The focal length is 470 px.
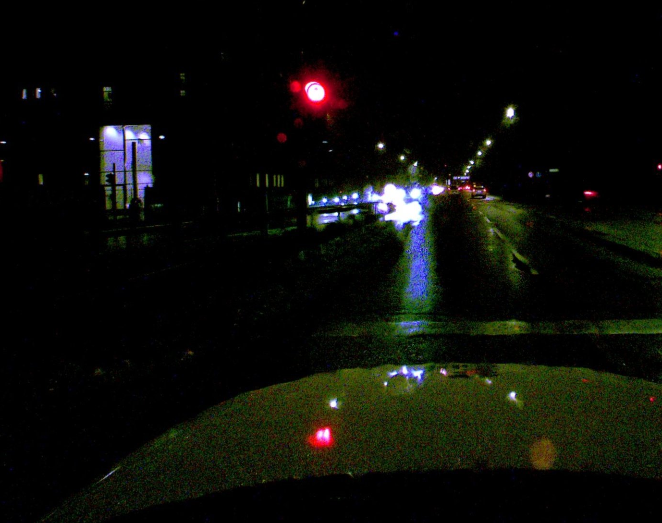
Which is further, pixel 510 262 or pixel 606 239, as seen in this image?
pixel 606 239

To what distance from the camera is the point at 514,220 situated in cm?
1910

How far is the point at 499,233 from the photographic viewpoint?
14455 millimetres

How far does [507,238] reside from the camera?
504 inches

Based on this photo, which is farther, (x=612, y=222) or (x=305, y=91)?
(x=612, y=222)

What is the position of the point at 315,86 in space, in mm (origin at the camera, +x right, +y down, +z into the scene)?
(-316, -3275, 8890)

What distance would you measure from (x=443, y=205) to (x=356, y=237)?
30215 mm

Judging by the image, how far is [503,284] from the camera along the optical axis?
23.0 ft

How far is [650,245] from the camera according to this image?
1014 centimetres

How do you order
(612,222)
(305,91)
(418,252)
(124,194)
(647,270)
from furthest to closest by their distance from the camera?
(124,194) → (612,222) → (418,252) → (305,91) → (647,270)

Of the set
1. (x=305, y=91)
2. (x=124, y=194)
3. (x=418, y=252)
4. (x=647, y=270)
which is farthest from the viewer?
(x=124, y=194)

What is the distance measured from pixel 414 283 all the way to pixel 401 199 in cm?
4281

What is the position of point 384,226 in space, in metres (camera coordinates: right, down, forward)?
(1.75, -1.10, 15.63)

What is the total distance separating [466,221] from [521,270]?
464 inches

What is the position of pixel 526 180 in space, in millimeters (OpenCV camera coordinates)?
(21548, -8534, 48329)

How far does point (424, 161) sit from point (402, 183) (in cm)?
281

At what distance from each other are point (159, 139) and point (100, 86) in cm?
720

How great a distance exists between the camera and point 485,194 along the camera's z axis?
57.8m

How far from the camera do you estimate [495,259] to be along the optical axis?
9.58 m

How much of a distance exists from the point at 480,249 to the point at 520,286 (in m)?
4.25

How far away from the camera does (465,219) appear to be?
20.5 m

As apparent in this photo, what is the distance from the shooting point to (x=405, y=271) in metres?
8.86
